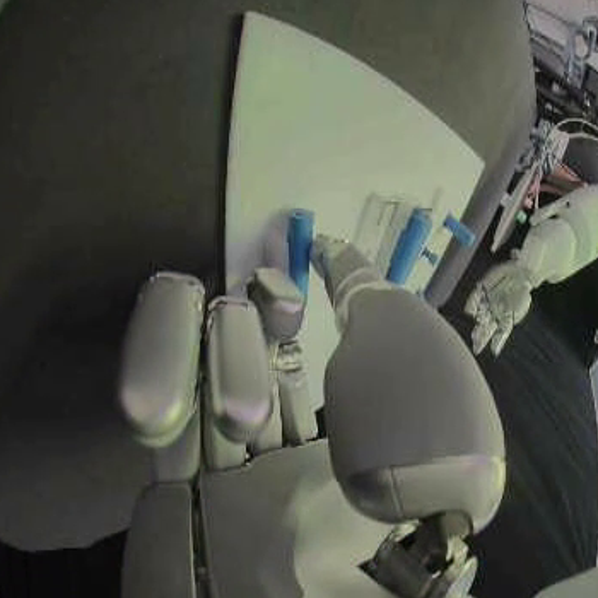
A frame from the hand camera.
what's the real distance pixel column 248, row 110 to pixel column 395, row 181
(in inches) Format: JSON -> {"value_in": 5.2}
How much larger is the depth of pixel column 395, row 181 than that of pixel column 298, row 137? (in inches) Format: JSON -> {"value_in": 2.5}
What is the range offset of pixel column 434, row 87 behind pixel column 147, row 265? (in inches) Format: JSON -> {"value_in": 1.4}
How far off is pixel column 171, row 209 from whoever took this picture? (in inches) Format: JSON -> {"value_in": 3.7}
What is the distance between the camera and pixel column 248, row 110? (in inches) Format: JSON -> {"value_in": 3.4}
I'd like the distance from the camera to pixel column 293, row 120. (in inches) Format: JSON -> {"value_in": 4.0}
